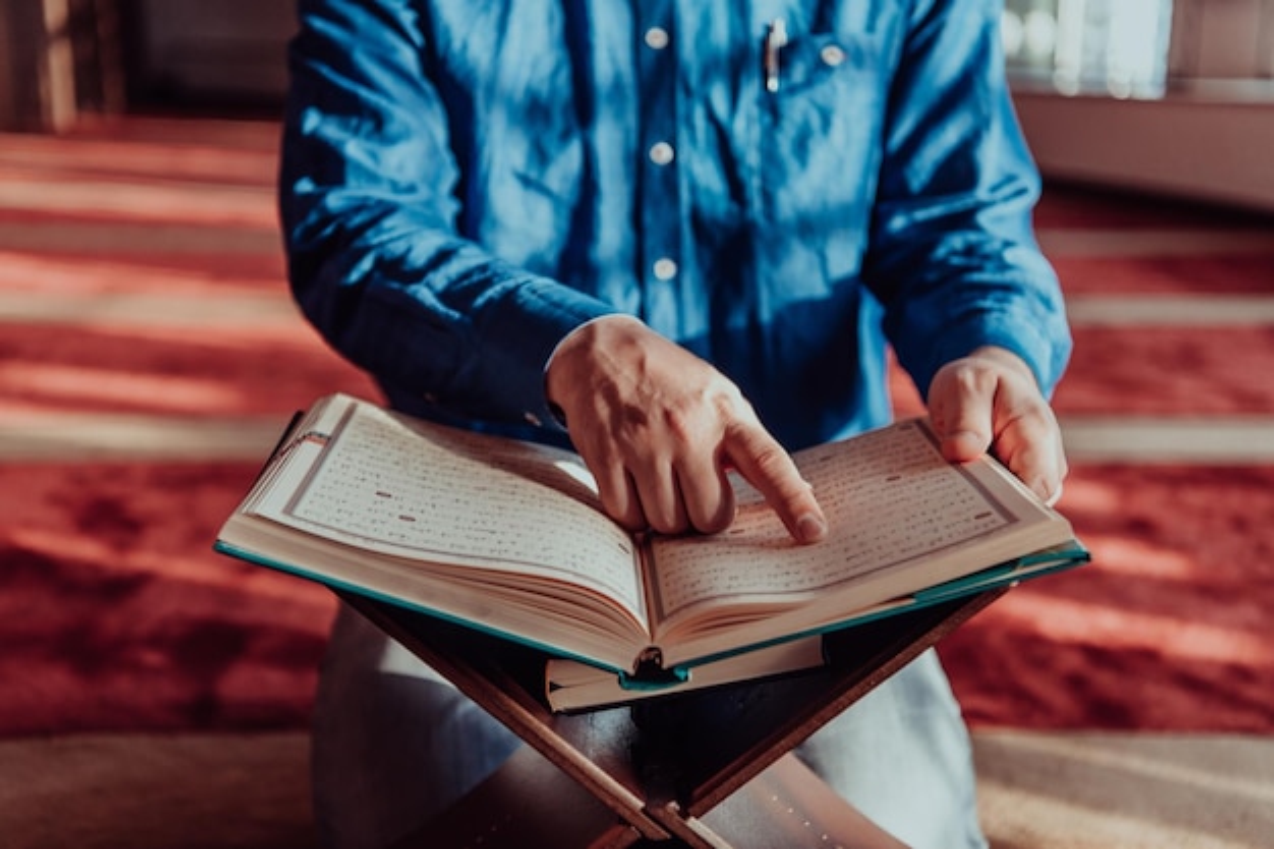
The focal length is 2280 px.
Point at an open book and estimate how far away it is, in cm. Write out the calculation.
Location: (607, 573)
Edge pixels: (228, 518), (1083, 560)
Apparent size = √((1083 - 228)² + (560 - 518)²) = 856 px
Actual size ≈ 35.0 cm
Depth = focal length · actual size / apparent size = 2280 · 35.0 / 856 = 93.2 cm
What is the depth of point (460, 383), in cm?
112.8
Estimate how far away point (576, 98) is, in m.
1.280
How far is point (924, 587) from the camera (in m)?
0.903
